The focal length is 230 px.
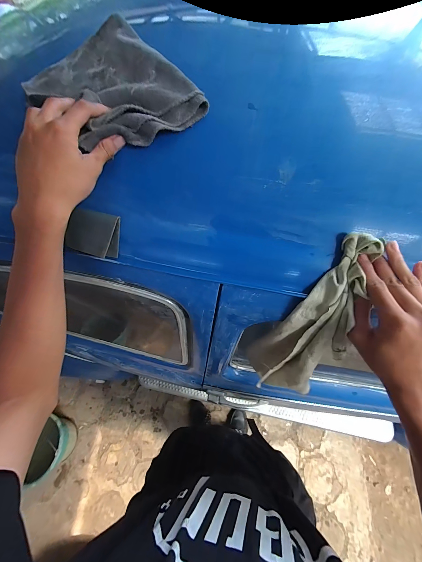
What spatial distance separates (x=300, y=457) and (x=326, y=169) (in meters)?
1.475

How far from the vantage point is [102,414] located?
134.5 centimetres

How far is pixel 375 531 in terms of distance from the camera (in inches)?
44.21

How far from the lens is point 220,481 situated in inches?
13.42

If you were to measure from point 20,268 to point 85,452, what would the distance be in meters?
1.461

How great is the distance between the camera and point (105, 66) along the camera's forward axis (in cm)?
30.2

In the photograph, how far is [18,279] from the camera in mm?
252

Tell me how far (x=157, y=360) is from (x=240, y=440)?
27.2 centimetres

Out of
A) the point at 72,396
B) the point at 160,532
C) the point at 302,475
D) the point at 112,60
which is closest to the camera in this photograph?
the point at 160,532

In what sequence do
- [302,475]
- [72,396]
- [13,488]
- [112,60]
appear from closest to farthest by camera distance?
[13,488] → [112,60] → [302,475] → [72,396]

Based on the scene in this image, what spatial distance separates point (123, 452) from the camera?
124.5cm

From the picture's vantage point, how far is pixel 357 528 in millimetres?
1095

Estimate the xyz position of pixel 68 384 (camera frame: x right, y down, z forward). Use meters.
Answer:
(-0.856, 0.622, 1.373)

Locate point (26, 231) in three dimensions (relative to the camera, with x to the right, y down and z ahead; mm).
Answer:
(-195, -52, 242)

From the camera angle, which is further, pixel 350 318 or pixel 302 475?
pixel 302 475

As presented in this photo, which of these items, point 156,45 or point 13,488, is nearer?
point 13,488

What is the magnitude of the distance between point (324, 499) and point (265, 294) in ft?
4.771

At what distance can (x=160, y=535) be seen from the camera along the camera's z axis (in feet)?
0.766

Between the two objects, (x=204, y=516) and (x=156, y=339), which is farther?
(x=156, y=339)

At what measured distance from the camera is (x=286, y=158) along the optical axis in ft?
0.926

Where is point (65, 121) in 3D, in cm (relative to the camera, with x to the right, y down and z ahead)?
(-15.5, -17.0, 24.4)

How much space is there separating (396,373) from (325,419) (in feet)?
3.819

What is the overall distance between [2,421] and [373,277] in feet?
1.400
